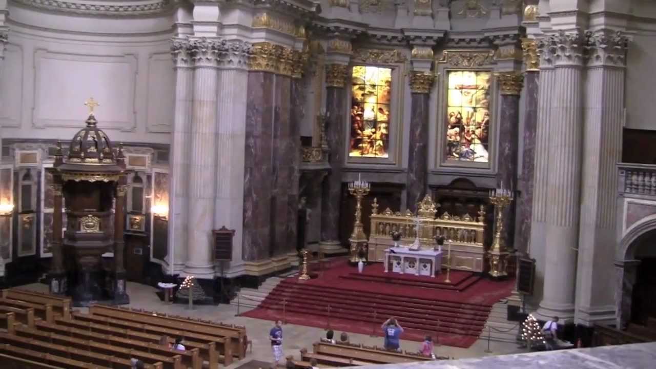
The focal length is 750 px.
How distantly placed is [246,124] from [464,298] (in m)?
9.13

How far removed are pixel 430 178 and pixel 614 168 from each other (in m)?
13.6

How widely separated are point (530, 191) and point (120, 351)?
12850 millimetres

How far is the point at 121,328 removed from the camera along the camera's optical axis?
18.7m

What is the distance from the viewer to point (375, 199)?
28.8m

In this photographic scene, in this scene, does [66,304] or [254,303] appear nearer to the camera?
[66,304]

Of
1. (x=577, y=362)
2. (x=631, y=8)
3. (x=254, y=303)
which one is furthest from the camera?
(x=254, y=303)

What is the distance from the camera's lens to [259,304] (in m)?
24.4

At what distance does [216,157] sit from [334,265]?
672 centimetres

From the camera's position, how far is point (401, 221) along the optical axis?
92.7 feet

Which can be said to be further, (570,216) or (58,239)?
(58,239)

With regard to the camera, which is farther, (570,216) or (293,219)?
(293,219)

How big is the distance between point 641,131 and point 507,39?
11301mm

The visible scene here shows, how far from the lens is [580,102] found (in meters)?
19.0

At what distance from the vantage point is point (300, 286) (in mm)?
24859

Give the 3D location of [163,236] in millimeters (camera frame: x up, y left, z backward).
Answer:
(-1879, 5992, -27344)

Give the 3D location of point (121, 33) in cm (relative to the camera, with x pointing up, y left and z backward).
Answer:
(576, 787, -2853)

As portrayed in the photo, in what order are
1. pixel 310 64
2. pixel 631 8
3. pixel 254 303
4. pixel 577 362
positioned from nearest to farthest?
pixel 577 362 → pixel 631 8 → pixel 254 303 → pixel 310 64

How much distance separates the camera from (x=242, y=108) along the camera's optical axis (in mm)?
25203

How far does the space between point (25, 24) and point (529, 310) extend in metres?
19.8

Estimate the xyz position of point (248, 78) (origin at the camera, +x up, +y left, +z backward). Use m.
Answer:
(3.58, 2.69, -25.27)

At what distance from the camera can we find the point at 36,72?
1080 inches

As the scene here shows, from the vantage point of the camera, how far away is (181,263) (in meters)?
25.3
